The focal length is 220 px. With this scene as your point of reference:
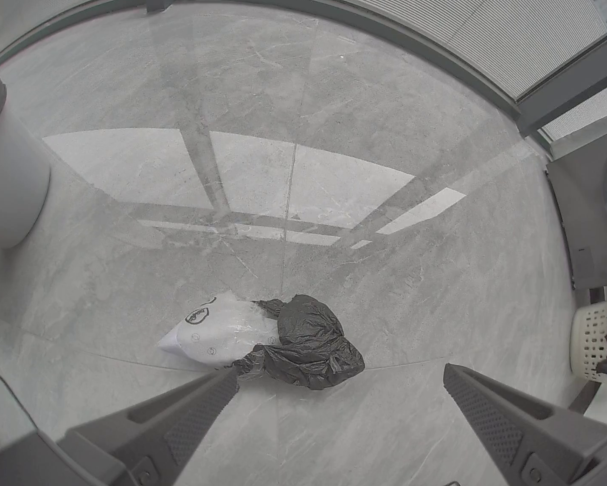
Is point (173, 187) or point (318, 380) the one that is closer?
point (318, 380)

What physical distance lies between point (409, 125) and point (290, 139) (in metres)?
0.289

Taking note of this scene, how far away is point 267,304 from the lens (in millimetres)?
238

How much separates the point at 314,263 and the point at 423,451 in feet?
1.302

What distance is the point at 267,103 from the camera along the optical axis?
373 millimetres

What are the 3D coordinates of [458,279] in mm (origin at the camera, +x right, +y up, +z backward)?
(298, -67, -356)

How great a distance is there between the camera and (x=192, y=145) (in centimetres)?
32.7

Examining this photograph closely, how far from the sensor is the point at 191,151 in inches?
12.79

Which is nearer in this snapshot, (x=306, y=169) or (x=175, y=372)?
(x=175, y=372)

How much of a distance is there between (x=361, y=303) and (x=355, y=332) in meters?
0.043

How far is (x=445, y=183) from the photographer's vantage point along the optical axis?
0.412 m

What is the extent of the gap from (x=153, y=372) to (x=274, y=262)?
8.66 inches

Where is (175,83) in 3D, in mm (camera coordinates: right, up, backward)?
(-258, 310, -350)

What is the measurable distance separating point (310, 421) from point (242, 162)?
392 mm

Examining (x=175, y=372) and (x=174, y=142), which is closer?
(x=175, y=372)

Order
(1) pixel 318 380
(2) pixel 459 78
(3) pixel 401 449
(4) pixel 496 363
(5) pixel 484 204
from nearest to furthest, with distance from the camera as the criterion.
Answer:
1. (1) pixel 318 380
2. (3) pixel 401 449
3. (4) pixel 496 363
4. (5) pixel 484 204
5. (2) pixel 459 78

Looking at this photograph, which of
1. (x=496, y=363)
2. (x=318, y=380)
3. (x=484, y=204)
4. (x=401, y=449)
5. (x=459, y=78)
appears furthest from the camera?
(x=459, y=78)

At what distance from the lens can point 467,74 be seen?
58.0 cm

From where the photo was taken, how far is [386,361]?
0.290 metres

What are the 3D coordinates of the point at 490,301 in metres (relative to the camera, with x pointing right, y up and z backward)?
(0.401, -0.124, -0.362)

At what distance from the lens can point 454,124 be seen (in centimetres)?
48.8

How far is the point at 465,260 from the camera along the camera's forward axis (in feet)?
1.225

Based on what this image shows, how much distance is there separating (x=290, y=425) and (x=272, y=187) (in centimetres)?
34.0
